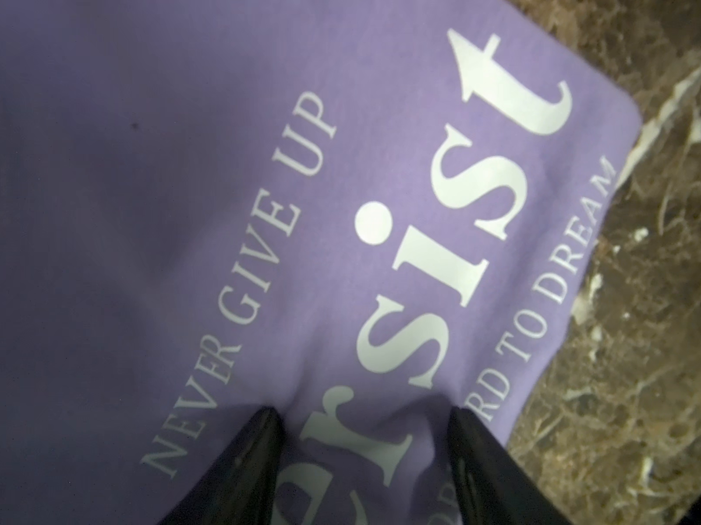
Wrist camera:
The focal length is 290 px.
true distance the point at (33, 234) to the point at (513, 173):
5.5 inches
depth of the point at (174, 451):
3.7 inches
the point at (220, 105) depth from viewpoint:
3.3 inches
straight-line distance the point at (166, 438) to the point at (174, 451):
0.2 inches
spatial distance the point at (220, 105) to the point at (292, 261):
1.8 inches
the point at (324, 382) distance from viewpoint:
3.7 inches
lens-to-point at (166, 438) distance:
3.7 inches
camera range to the point at (513, 173):
3.3 inches
